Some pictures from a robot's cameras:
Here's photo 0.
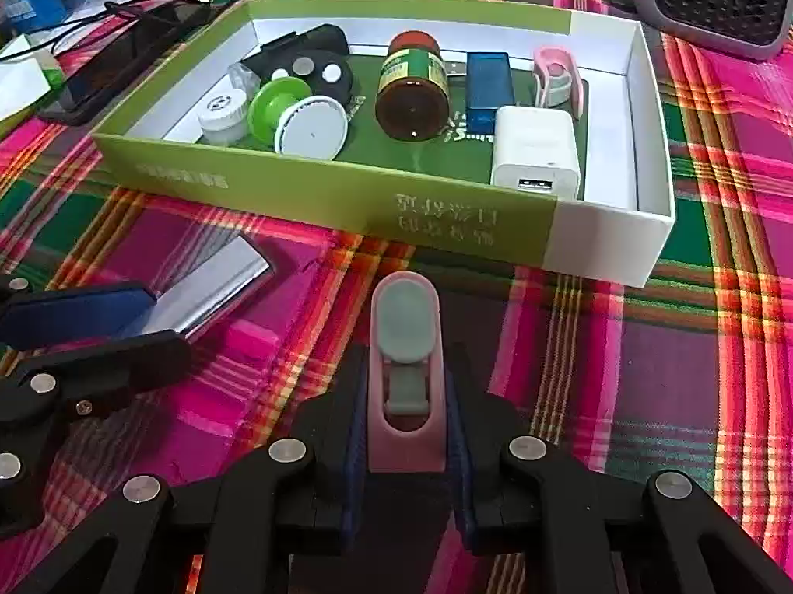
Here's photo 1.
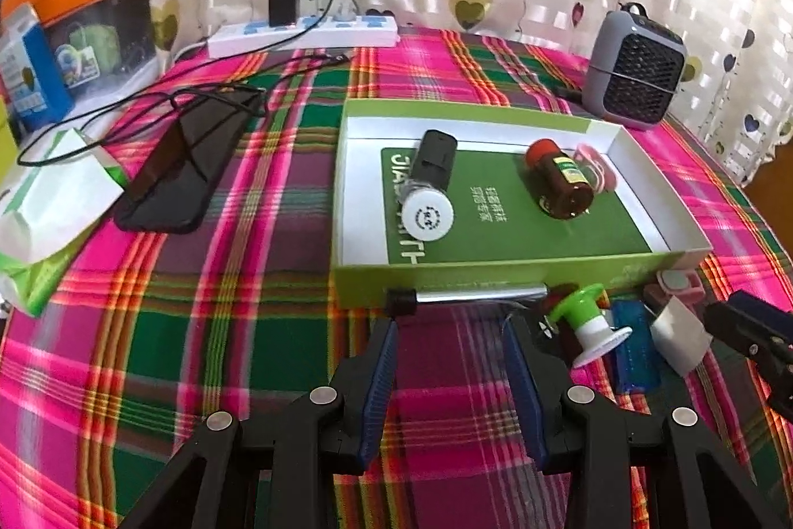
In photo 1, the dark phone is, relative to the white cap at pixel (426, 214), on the left.
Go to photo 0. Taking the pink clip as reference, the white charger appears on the right side in the photo.
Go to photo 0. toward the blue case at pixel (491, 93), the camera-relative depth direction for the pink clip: farther
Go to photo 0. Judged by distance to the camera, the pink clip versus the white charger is closer.
